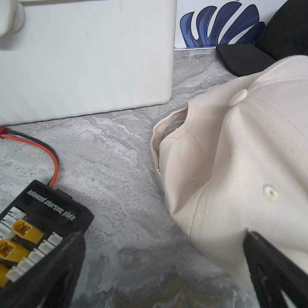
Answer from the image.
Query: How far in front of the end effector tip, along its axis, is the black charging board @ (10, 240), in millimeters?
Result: Approximately 26 mm.
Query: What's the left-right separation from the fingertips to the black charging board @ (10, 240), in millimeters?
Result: I'd say 119 mm to the left.
